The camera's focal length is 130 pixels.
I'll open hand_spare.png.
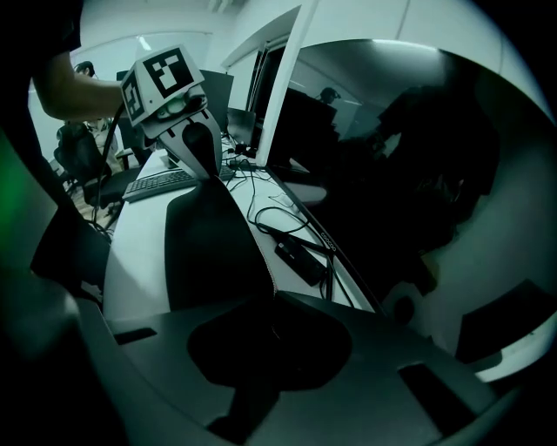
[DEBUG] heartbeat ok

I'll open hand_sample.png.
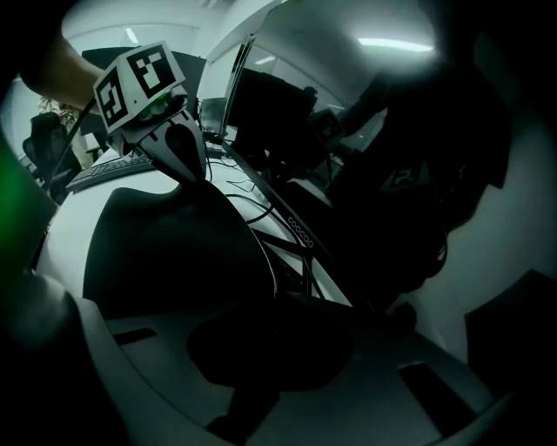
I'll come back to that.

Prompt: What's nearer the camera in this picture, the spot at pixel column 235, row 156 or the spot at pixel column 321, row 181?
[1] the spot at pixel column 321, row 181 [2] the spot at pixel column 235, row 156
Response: 1

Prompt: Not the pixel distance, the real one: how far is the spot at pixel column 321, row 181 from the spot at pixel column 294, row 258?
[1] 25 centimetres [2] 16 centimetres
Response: 2

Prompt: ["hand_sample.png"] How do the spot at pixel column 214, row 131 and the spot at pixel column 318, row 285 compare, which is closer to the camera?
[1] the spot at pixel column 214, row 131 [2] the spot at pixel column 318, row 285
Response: 2

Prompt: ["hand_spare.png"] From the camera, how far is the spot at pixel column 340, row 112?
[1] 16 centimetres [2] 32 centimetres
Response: 1

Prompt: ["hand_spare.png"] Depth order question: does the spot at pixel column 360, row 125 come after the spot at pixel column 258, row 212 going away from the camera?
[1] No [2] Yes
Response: 1

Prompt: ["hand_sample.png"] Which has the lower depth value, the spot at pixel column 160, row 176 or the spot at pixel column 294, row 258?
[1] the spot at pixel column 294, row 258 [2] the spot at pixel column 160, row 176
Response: 1

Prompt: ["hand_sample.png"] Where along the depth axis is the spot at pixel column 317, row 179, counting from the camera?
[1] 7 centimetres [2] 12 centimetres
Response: 2

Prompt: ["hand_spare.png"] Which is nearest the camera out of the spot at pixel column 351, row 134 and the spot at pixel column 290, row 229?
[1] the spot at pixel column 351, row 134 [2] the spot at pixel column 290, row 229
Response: 1

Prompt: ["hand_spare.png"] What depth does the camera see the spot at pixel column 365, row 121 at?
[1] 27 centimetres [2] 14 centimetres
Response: 2

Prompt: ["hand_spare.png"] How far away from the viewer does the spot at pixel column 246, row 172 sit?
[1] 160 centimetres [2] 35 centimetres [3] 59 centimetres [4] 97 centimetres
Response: 3

